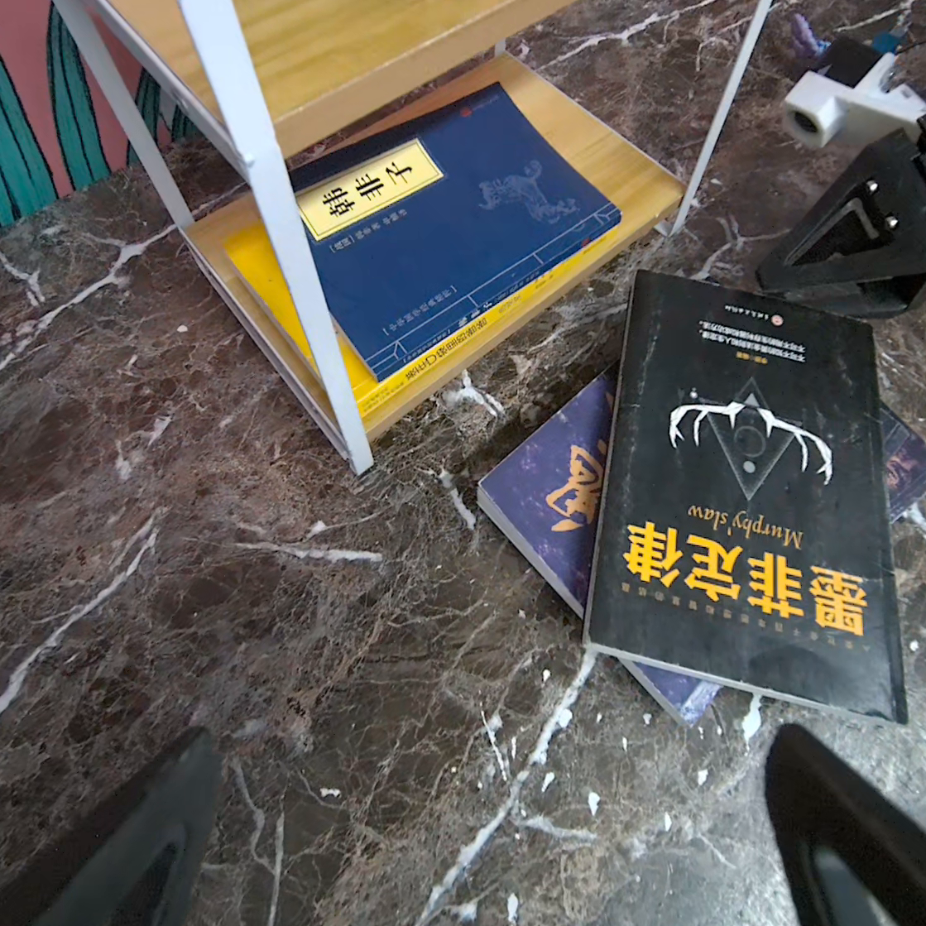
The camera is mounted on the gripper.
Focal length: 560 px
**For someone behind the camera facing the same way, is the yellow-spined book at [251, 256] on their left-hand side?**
yes

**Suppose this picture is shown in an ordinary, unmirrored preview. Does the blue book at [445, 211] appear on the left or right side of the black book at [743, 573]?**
left

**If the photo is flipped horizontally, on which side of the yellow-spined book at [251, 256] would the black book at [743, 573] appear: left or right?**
left

